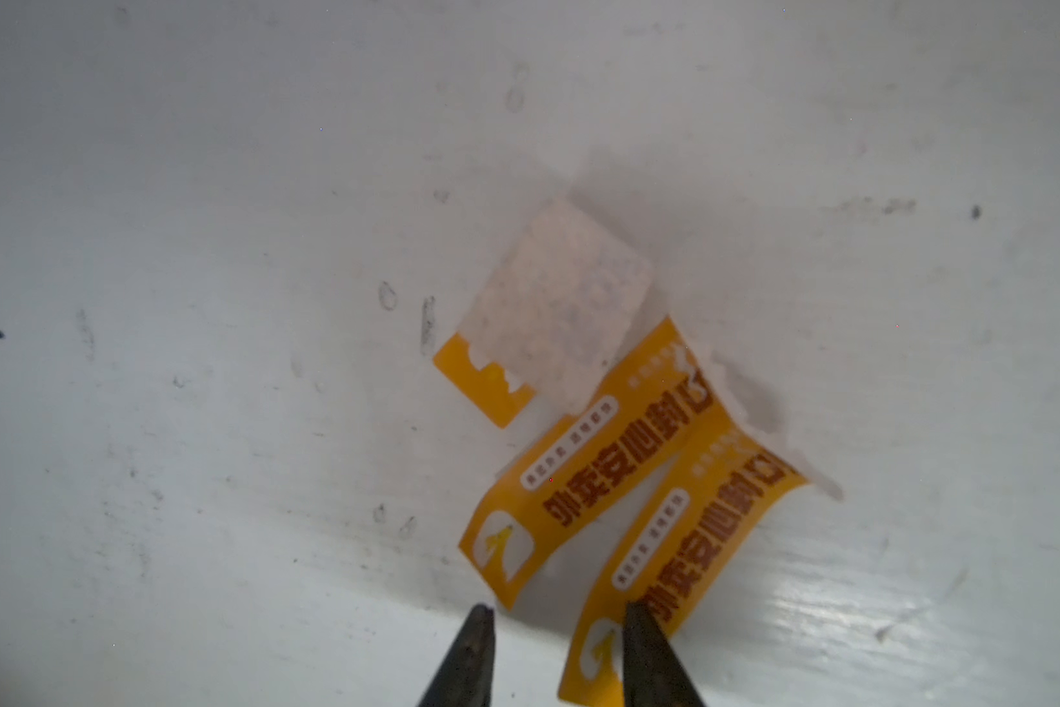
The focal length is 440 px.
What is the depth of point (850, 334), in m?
0.07
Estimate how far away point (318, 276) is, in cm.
9.5
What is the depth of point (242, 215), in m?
0.10
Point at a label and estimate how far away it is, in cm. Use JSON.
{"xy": [728, 479], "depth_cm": 8.4}
